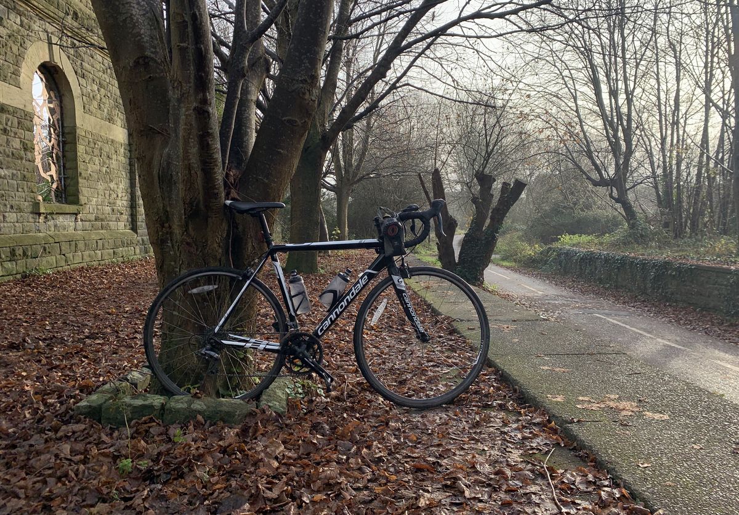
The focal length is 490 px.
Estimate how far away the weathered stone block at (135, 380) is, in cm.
332.8
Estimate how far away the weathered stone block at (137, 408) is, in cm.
276.0
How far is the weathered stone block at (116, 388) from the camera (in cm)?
305.1
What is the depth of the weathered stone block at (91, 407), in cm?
279.9
